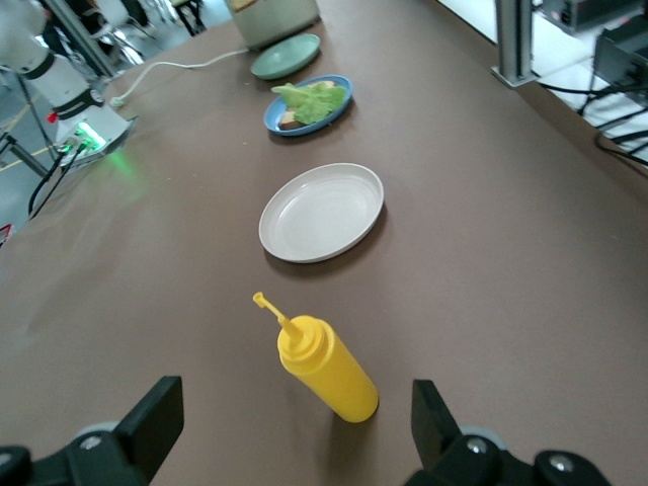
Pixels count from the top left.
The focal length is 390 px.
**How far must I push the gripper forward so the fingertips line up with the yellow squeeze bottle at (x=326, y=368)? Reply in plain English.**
Looking down the gripper's axis, the fingertips are behind the yellow squeeze bottle at (x=326, y=368) by 5.3 inches.

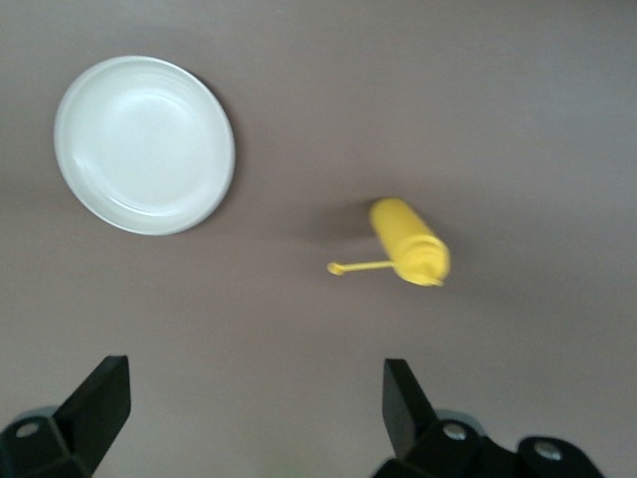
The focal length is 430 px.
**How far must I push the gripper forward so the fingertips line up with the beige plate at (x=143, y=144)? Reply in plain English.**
Looking down the gripper's axis, the fingertips are behind the beige plate at (x=143, y=144) by 13.9 inches.

